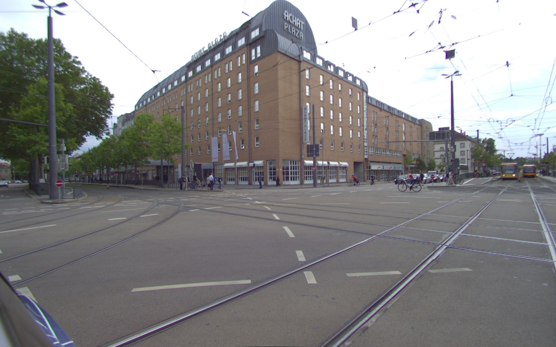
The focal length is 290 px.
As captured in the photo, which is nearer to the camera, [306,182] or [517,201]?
[517,201]

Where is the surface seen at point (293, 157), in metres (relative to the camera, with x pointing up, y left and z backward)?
(2.23, -3.04, -44.46)

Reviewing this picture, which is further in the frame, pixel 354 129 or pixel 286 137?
pixel 354 129

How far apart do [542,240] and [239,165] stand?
43903mm

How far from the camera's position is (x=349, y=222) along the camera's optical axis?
8948 mm

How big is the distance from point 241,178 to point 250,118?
9892 mm

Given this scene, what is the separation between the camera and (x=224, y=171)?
52.6 meters

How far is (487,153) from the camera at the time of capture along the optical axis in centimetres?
5928

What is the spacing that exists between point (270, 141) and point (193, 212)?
104 ft

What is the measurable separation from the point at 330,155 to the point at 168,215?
44.0 meters

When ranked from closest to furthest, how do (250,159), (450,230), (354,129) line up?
(450,230), (250,159), (354,129)

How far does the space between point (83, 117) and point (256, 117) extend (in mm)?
27650

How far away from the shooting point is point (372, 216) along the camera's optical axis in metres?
10.00

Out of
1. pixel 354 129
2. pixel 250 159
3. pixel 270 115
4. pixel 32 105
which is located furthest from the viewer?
pixel 354 129

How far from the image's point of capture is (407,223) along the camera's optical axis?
843 cm

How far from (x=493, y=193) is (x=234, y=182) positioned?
3749 centimetres

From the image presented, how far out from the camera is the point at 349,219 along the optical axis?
9444 millimetres

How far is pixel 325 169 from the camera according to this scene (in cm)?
5173

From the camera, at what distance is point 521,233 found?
6762mm

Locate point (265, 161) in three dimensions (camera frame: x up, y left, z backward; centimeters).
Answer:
(165, 127, -4411)

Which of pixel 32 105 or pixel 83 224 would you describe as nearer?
pixel 83 224

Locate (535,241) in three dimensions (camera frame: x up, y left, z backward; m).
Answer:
(-1.40, -5.50, -6.08)

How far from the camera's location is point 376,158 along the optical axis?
226ft
